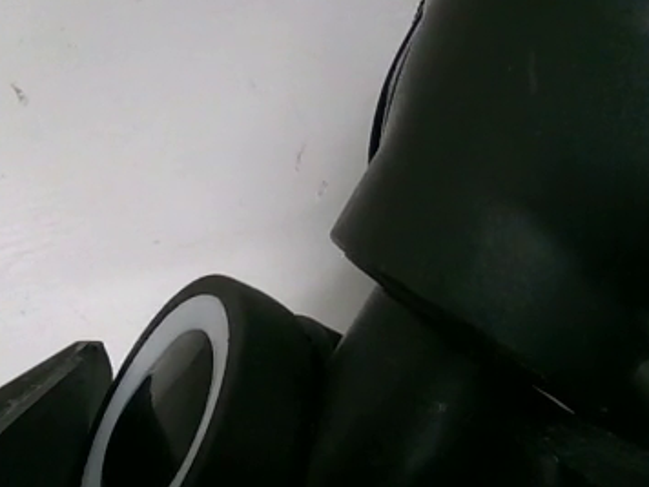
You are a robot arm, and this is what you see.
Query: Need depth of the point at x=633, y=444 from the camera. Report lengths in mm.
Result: 90 millimeters
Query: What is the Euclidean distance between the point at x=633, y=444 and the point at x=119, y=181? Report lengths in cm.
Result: 26 centimeters
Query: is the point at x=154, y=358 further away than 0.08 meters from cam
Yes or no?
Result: yes
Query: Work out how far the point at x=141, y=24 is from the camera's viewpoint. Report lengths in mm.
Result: 310 millimeters
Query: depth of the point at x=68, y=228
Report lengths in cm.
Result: 31 centimeters
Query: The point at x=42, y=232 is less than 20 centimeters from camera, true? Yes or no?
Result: no
